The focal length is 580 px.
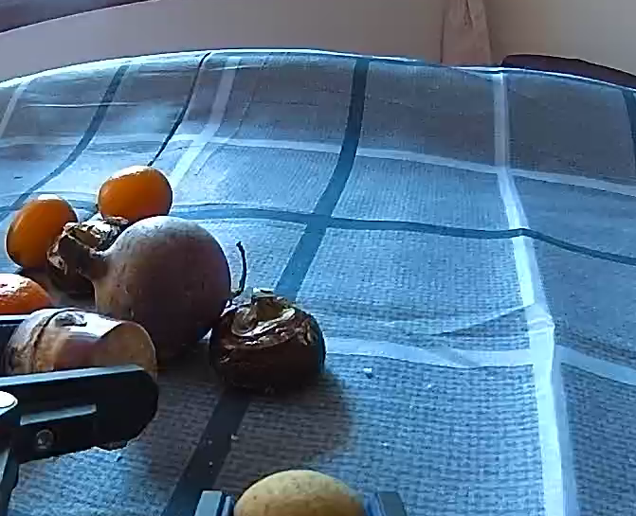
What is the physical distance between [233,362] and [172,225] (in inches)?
2.04

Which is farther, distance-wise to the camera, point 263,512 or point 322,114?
point 322,114

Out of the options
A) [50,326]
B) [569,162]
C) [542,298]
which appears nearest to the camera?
[50,326]

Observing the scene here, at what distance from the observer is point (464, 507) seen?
0.481 feet

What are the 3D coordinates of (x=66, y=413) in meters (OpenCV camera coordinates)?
(-0.052, 0.031, 0.110)

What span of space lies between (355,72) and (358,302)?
0.25 metres

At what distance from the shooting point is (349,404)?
0.18 metres

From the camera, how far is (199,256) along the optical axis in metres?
0.19

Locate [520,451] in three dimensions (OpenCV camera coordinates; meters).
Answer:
(0.062, 0.056, 0.161)

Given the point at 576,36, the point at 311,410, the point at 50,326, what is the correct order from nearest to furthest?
the point at 50,326 → the point at 311,410 → the point at 576,36

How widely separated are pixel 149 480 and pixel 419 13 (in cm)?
232.7

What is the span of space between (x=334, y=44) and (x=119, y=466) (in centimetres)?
190.6

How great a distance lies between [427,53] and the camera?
229.1cm

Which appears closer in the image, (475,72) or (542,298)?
(542,298)

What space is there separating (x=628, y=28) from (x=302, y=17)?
133.5 centimetres

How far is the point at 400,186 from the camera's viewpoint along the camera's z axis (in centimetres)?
34.9

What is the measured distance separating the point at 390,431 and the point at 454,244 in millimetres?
131

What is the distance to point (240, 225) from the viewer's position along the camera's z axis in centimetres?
30.2

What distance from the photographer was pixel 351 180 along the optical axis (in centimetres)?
35.7

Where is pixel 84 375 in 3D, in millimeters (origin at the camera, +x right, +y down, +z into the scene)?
(-52, 25, 120)

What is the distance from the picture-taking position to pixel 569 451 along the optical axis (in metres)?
0.16

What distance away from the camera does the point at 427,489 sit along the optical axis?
0.15 m

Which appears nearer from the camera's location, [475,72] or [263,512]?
[263,512]
